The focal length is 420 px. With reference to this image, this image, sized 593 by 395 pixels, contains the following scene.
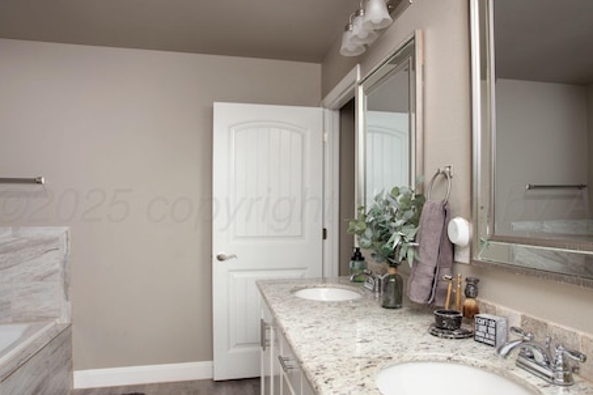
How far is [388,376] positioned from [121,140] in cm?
270

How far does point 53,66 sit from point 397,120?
248 cm

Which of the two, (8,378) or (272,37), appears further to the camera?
(272,37)

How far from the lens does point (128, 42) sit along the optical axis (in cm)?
301

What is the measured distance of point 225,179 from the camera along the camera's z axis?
3022mm

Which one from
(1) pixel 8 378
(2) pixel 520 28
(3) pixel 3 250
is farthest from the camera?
(3) pixel 3 250

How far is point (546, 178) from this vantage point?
1.00 m

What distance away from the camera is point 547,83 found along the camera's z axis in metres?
1.02

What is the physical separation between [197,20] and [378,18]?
4.61 feet

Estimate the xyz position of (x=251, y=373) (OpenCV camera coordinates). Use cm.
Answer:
(-31, 127, 303)

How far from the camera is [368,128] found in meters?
2.24

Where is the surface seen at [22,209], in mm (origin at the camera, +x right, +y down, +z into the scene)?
(-1823, 88, 2965)

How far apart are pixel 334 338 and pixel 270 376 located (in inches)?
27.6

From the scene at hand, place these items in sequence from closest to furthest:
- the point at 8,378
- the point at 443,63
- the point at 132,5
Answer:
1. the point at 443,63
2. the point at 8,378
3. the point at 132,5

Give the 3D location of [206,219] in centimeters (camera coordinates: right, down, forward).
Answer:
(-66, 16, 320)

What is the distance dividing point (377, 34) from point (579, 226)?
1.28 meters

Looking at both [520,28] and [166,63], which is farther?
[166,63]

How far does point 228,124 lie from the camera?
303 centimetres

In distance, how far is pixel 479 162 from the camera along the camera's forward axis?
48.9 inches

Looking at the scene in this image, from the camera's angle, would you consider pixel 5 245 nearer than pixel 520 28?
No

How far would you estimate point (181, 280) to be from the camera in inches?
124

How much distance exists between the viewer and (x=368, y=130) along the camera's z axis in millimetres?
2244

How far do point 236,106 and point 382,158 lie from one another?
1363mm
